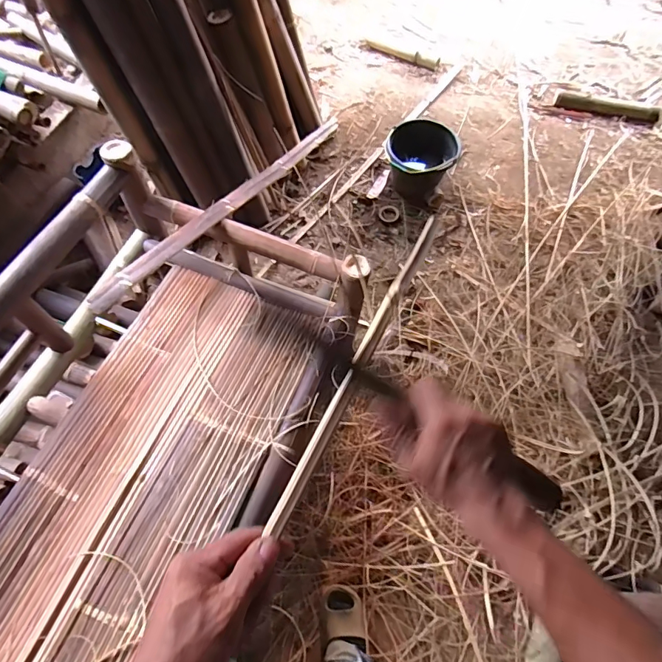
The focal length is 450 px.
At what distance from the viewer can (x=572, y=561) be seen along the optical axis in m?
0.32

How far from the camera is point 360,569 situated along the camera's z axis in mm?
1181

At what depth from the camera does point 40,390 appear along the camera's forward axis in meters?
1.09

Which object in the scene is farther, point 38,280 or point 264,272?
point 264,272

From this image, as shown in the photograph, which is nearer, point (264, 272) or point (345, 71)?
point (264, 272)

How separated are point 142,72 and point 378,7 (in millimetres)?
1665

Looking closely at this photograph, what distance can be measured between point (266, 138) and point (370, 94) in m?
0.74

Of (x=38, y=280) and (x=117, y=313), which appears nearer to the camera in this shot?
(x=38, y=280)

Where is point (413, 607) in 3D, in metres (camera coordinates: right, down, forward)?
(0.215, 0.721, 1.164)

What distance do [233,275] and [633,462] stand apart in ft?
4.24

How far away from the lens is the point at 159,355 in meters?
1.13

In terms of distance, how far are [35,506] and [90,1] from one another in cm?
117.8

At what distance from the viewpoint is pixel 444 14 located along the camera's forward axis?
233.3 centimetres

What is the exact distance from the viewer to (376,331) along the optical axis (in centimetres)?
40.6

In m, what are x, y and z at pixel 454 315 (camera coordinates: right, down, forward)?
(0.428, -0.052, 1.547)

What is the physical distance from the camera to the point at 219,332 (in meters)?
1.17

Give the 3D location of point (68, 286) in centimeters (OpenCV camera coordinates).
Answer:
(-89.9, -15.3, 152.9)

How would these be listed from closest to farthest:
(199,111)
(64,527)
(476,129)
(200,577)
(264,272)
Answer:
(200,577) < (64,527) < (199,111) < (264,272) < (476,129)

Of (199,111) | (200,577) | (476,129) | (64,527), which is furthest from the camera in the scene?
(476,129)

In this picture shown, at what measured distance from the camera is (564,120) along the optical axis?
6.454 feet

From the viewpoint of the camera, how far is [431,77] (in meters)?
2.11

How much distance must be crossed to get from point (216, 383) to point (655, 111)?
217.1 cm

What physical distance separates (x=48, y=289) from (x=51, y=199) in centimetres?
41.1
